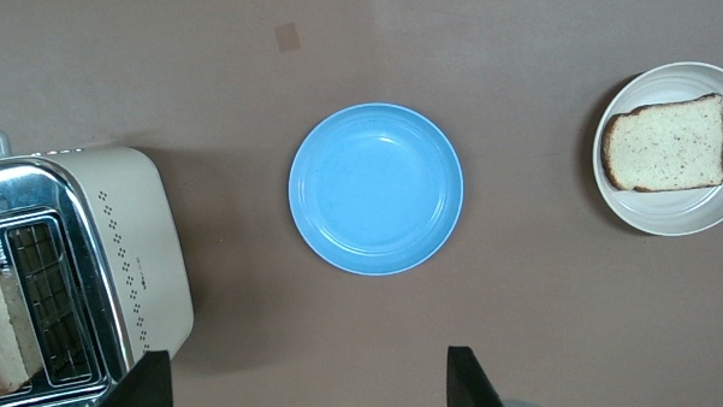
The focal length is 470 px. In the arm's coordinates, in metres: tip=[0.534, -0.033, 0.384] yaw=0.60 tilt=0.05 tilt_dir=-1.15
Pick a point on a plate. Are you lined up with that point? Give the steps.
Plate: pixel (377, 180)
Going straight down, the gripper lands at: (336, 188)
Offset right in the image ≈ 0.047 m
Offset up in the image ≈ 0.009 m
Image right, in the arm's axes = (cos(yaw), sin(yaw)) = (cos(0.60), sin(0.60)) = (0.825, 0.565)
Image up, in the arm's axes = (-sin(yaw), cos(yaw)) = (-0.565, 0.825)
Move = offset right × image right + offset up × image up = 0.047 × (0.825, 0.565) + 0.009 × (-0.565, 0.825) = (0.034, 0.034) m
Target = tip + move = (0.534, -0.033) + (0.034, 0.034) = (0.568, 0.001) m
Length of the move = √(0.034² + 0.034²) = 0.048 m
Lined up (within 0.02 m)? 0.048 ≥ 0.02, so no
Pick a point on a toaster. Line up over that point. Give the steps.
Toaster: pixel (75, 222)
Going straight down, the gripper lands at: (336, 188)
Offset right in the image ≈ -0.207 m
Offset up in the image ≈ 0.005 m (measured parallel to the ground, though from here the point appears below the landing spot)
Image right, in the arm's axes = (cos(yaw), sin(yaw)) = (cos(0.60), sin(0.60)) = (0.825, 0.565)
Image up, in the arm's axes = (-sin(yaw), cos(yaw)) = (-0.565, 0.825)
Move = offset right × image right + offset up × image up = -0.207 × (0.825, 0.565) + 0.005 × (-0.565, 0.825) = (-0.174, -0.113) m
Target = tip + move = (0.534, -0.033) + (-0.174, -0.113) = (0.360, -0.146) m
Length of the move = √((-0.174)² + (-0.113)²) = 0.207 m
Lined up already (within 0.02 m)? 0.207 ≥ 0.02, so no
